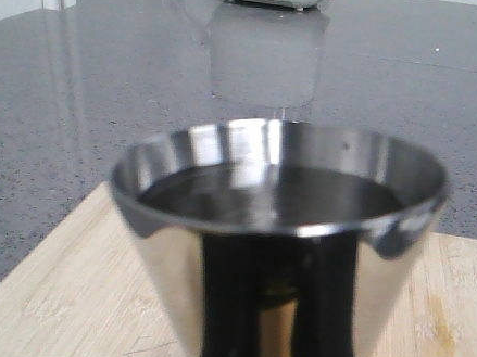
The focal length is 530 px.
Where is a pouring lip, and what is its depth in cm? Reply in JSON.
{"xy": [419, 214], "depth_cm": 6.3}
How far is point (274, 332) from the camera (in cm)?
6.5
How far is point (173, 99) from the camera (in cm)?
49.9
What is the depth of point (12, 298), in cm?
22.4
